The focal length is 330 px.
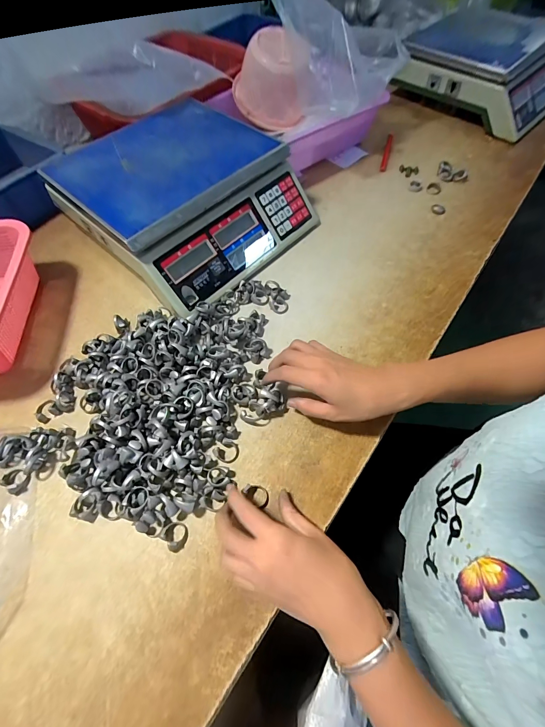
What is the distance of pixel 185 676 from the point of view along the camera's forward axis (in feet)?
0.880

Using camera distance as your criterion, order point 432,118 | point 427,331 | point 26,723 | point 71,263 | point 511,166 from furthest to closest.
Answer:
1. point 432,118
2. point 511,166
3. point 71,263
4. point 427,331
5. point 26,723

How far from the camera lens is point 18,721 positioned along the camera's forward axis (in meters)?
0.256

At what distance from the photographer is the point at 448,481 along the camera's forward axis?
28.9 centimetres

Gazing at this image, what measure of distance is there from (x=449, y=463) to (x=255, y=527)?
185 millimetres

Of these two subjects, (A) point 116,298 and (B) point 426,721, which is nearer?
(B) point 426,721

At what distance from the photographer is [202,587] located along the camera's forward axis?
298mm

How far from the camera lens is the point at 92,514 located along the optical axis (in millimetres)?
330

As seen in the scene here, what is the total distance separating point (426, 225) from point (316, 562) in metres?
0.527

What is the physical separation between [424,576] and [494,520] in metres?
0.110

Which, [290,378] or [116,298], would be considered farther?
[116,298]

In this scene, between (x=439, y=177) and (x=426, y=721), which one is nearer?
(x=426, y=721)

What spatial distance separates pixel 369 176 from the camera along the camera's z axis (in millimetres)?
622

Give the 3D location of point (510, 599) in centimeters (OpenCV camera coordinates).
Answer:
(12.9, 12.8, 17.9)

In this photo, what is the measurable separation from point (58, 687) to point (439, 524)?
34.0 cm

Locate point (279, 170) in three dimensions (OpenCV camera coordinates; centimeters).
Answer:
(1.1, -28.6, 48.6)

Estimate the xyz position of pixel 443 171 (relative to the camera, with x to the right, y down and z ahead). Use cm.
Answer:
(31.8, -35.6, 60.9)

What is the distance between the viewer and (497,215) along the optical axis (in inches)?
21.46

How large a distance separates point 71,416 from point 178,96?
528 millimetres

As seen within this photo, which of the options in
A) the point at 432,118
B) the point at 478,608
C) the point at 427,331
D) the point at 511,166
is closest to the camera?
the point at 478,608

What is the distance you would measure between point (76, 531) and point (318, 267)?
1.446 feet

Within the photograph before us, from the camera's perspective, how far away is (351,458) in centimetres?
35.3

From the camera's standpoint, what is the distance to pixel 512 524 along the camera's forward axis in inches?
7.80
